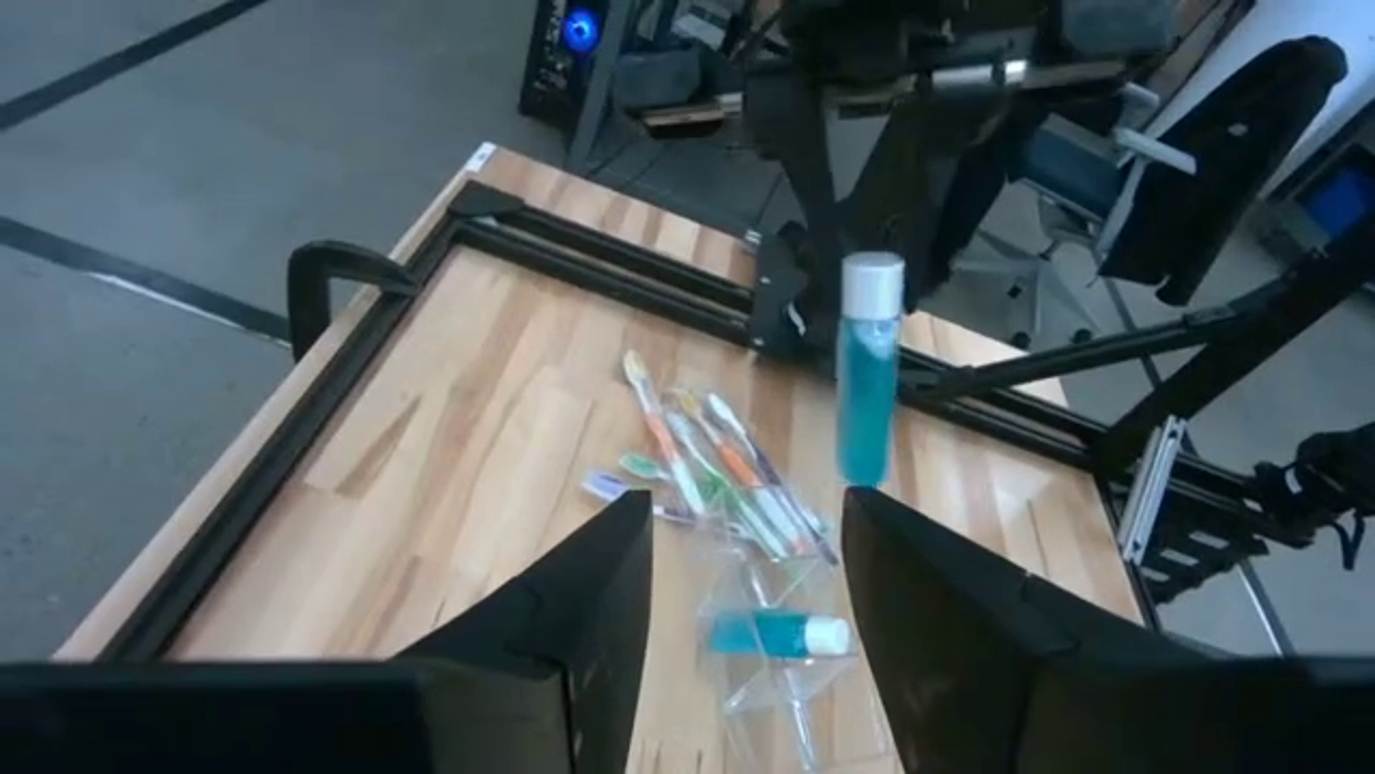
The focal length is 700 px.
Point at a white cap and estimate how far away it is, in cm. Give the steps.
Pixel: (871, 269)
Edges: (873, 252), (873, 319)
Size in pixels = 319 - 252 = 67 px
Actual size: about 2.3 cm
Distance from the camera = focal length * actual size / size in pixels = 700 * 2.3 / 67 = 24.0 cm
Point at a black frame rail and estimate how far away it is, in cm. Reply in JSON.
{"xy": [488, 222], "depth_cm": 67.8}
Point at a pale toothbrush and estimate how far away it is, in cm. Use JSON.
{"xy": [637, 375], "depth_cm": 62.7}
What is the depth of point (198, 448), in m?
1.324
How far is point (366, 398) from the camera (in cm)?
52.1
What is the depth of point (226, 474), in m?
0.435
